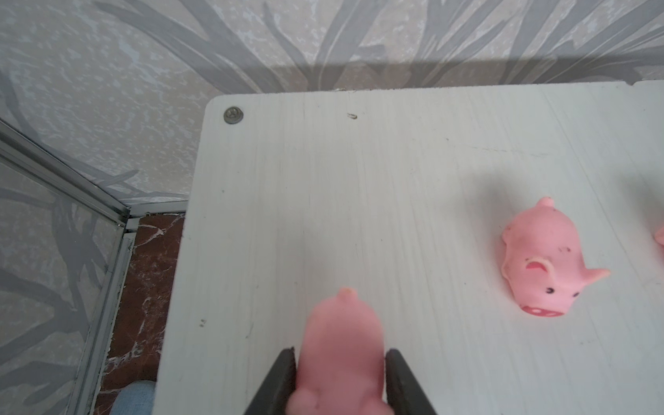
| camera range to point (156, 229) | 0.530 meters |
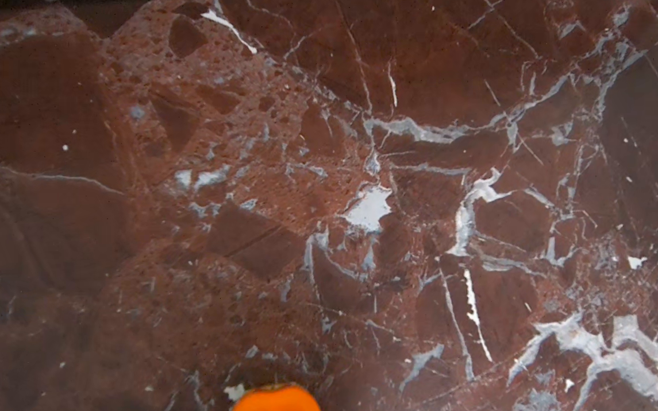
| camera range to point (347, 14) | 0.177 meters |
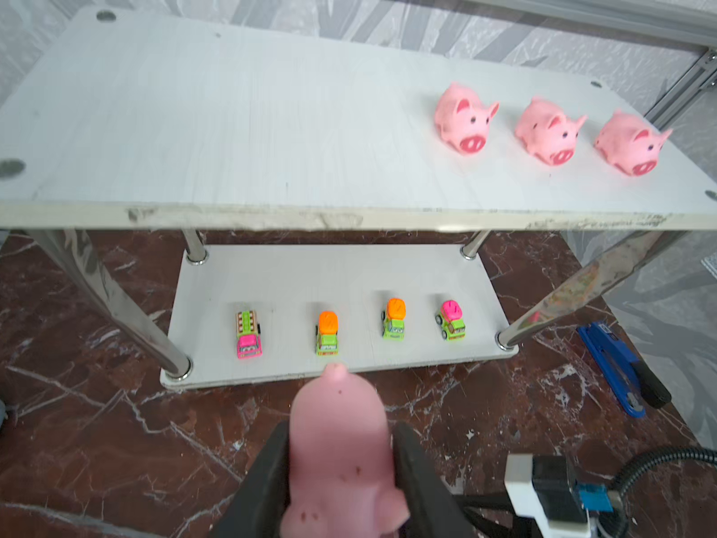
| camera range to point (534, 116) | 0.223 meters |
